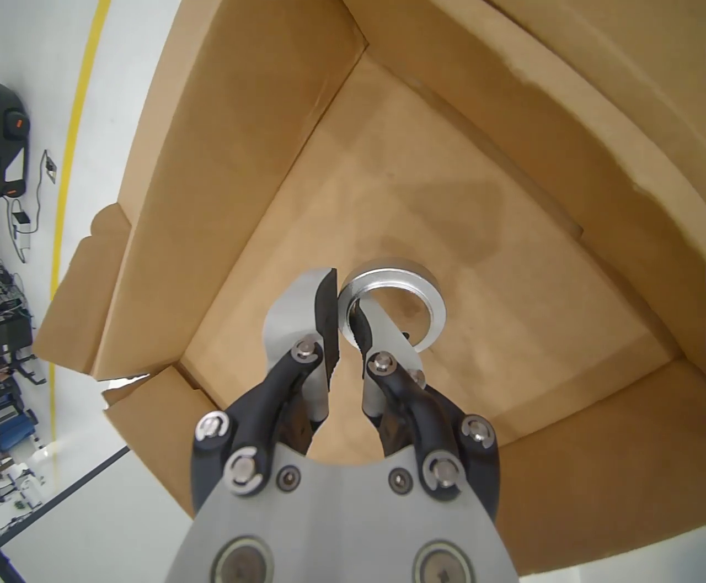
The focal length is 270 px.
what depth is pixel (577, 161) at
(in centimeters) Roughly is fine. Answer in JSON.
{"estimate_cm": 7}
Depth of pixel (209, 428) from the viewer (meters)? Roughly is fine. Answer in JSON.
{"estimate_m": 0.07}
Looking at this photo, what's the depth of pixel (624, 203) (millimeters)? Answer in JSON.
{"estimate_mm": 63}
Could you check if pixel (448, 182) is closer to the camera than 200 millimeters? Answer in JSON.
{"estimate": true}
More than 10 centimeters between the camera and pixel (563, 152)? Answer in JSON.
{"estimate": false}
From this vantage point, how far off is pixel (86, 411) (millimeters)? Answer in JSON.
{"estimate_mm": 2157}
